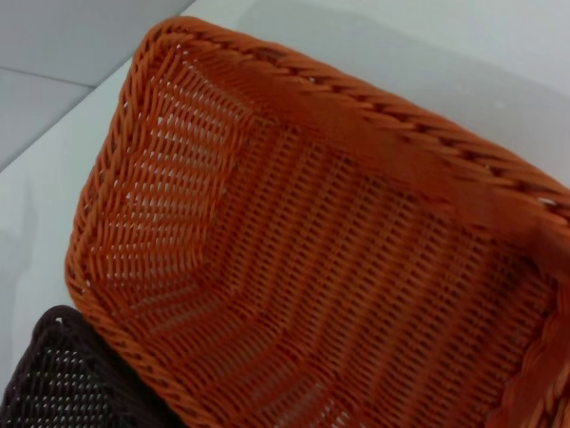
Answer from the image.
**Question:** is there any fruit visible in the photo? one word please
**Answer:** no

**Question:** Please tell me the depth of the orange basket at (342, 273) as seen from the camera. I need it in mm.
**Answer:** 348

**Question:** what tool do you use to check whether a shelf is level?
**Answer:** a spirit level

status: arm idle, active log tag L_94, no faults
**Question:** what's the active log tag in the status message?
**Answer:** L_94

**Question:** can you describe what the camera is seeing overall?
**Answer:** a woven orange basket with a braided rim fills most of the view, and it looks empty. part of a dark woven basket shows in the lower left corner. both are on a plain white surface.

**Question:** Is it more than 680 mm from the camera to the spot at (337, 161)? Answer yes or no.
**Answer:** no

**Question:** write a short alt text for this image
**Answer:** an empty orange woven basket beside a dark one on a white surface.

